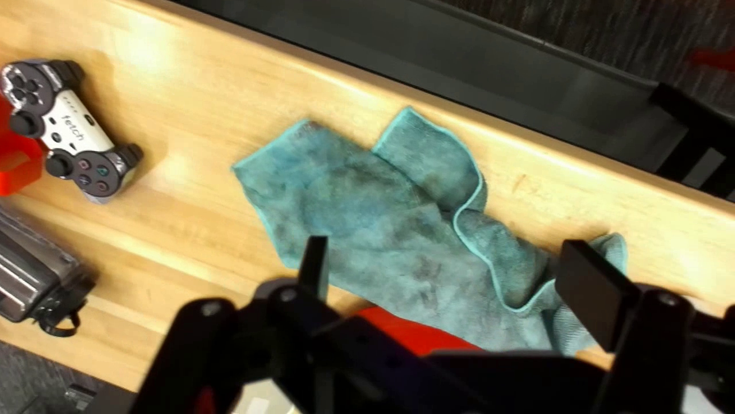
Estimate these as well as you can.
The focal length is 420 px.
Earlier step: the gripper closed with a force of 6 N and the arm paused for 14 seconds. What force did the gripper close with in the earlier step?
6 N

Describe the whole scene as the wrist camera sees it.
A crumpled teal cloth with dark stains lies on a light wooden table, with a black and white game controller off to the left. Red objects are partly visible, and a dark case-like item with a clear top sits at the lower left. The black gripper reaches in from the bottom of the view.

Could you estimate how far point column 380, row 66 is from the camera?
About 128.2 cm.

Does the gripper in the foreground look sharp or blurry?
Blurry

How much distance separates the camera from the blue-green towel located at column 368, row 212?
About 38.6 cm.

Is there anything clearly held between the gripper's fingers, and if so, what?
Nothing clearly held

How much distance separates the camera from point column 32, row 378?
About 306.6 cm.

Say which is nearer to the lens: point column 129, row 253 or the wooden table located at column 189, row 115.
The wooden table located at column 189, row 115.

